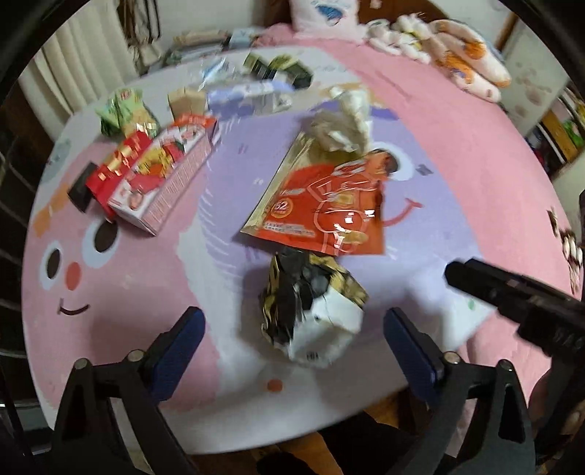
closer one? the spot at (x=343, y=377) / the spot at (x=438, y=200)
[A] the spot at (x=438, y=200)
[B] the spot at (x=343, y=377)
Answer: B
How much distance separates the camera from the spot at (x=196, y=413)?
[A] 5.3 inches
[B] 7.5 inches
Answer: A
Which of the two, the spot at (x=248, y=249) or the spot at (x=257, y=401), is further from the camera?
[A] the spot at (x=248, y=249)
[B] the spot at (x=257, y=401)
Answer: A
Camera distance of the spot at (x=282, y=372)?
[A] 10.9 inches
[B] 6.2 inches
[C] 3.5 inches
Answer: B
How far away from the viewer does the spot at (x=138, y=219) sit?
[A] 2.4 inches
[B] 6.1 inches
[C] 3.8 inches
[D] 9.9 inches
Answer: B
